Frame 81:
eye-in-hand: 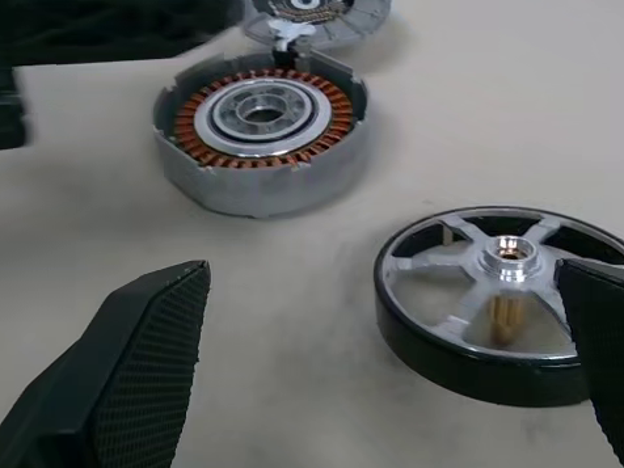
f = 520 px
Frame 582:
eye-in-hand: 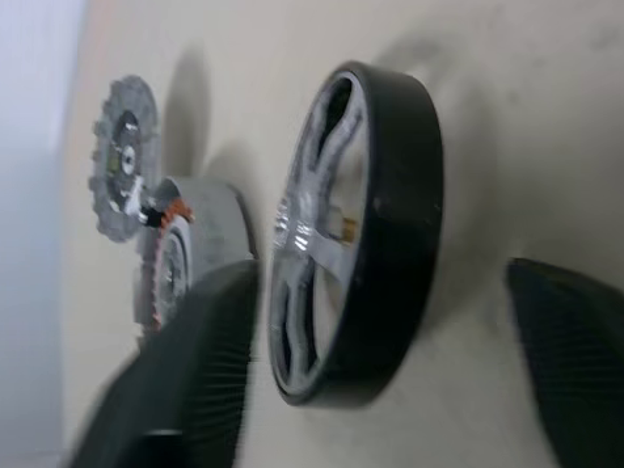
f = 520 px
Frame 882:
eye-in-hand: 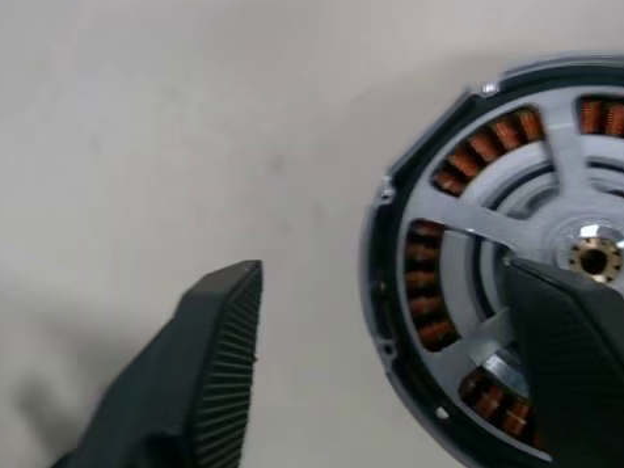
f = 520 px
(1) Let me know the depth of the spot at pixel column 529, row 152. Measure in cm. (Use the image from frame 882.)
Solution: The spot at pixel column 529, row 152 sits about 10.4 cm away.
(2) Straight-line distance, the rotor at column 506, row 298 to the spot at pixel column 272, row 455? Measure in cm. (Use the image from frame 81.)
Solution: ~8.2 cm
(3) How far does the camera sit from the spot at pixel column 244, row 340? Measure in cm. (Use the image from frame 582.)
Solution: I'd estimate 8.8 cm.
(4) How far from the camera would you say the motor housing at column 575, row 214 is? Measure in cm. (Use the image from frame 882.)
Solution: About 9.9 cm from the camera.
